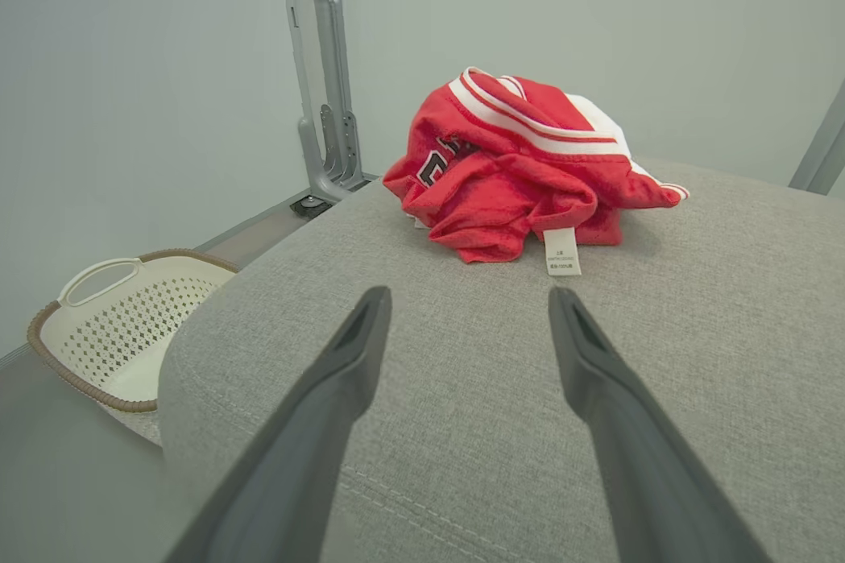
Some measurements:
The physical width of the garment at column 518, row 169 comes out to 16.2 centimetres.
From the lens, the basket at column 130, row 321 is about 57.5 centimetres away.
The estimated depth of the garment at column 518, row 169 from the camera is 27.9 centimetres.
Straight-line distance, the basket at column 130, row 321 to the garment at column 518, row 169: 62.7 centimetres.
